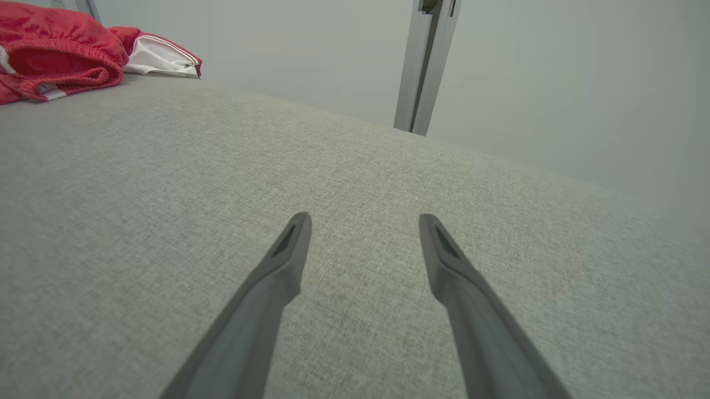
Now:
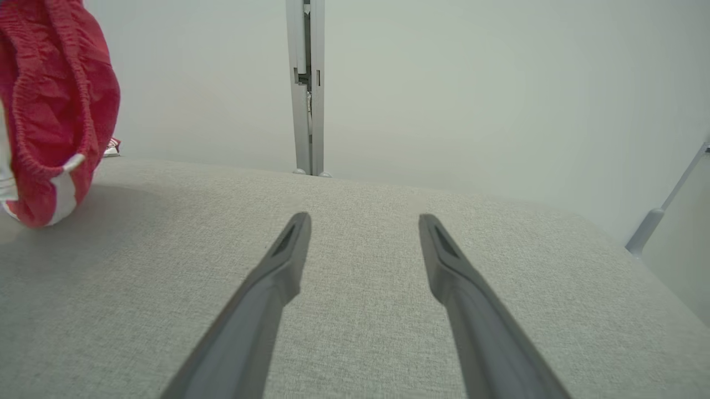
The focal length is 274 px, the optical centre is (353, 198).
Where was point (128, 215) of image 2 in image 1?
[176, 151]
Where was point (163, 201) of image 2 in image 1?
[227, 139]
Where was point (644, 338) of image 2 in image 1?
out of view
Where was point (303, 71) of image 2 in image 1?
out of view
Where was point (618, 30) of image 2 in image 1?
out of view
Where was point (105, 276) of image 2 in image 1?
[105, 250]
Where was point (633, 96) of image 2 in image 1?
out of view
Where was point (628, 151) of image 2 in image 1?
out of view
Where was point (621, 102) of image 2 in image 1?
out of view
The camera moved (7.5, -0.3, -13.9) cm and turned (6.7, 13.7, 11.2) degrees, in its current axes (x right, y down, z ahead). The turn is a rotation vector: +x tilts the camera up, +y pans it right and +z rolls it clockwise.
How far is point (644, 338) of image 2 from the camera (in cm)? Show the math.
In image 1: out of view, so can't triangulate
Depth ≈ 22.2 cm
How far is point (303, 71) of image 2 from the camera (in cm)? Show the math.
In image 1: out of view, so can't triangulate
Depth ≈ 65.0 cm
